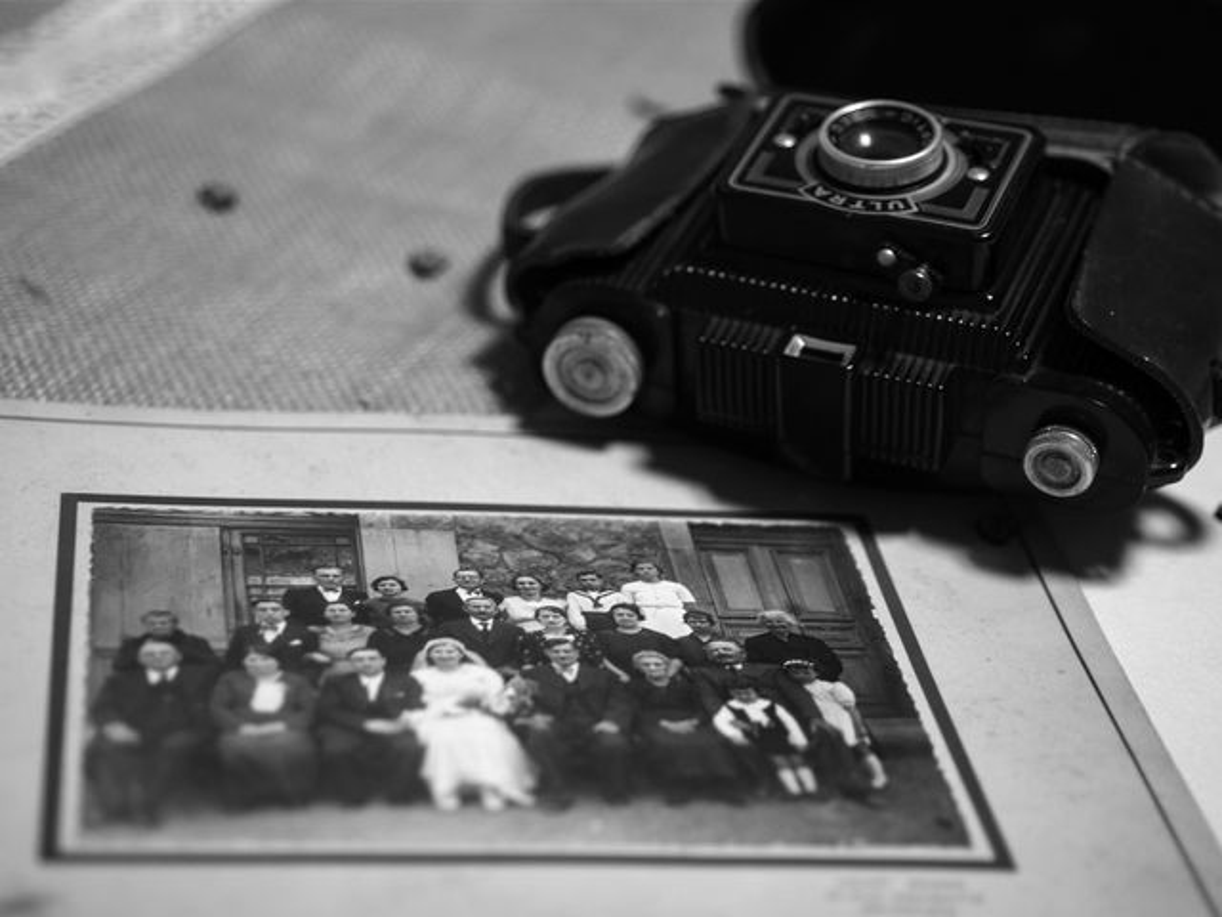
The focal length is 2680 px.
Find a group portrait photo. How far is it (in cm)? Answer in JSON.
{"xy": [495, 686], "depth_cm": 57.3}
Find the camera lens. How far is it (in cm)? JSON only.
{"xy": [881, 144], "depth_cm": 60.9}
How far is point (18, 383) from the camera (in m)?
0.647
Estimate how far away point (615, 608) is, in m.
0.599
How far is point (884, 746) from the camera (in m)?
0.569
